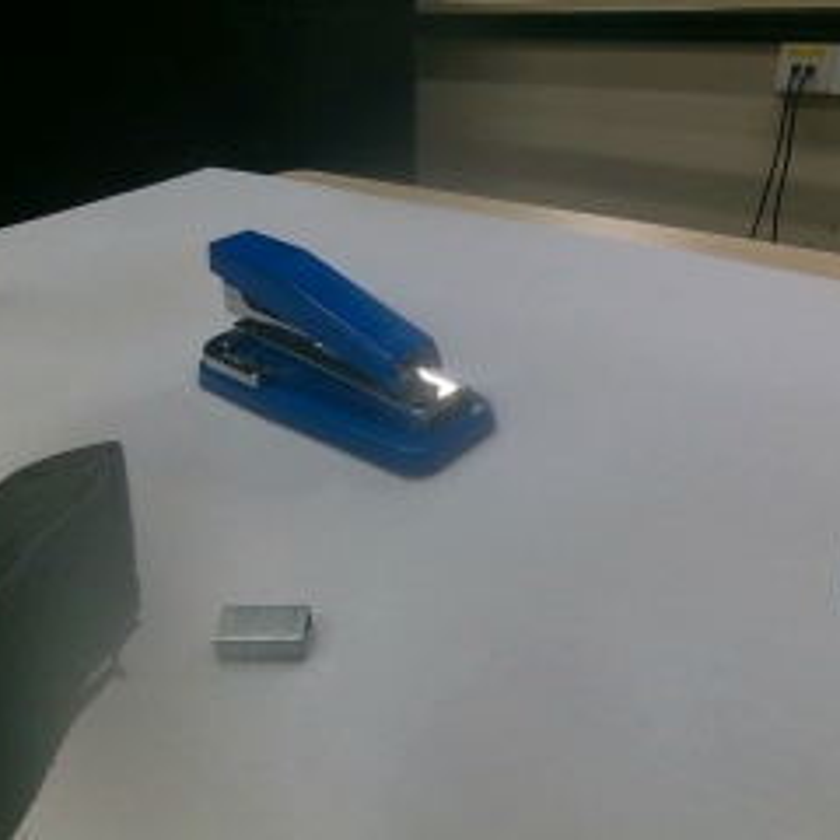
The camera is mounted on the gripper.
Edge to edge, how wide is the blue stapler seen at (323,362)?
In reality, the blue stapler seen at (323,362) is 5.7 cm wide.

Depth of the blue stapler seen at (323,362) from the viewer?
From the viewpoint of this photo, the blue stapler seen at (323,362) is 29.6 cm away.

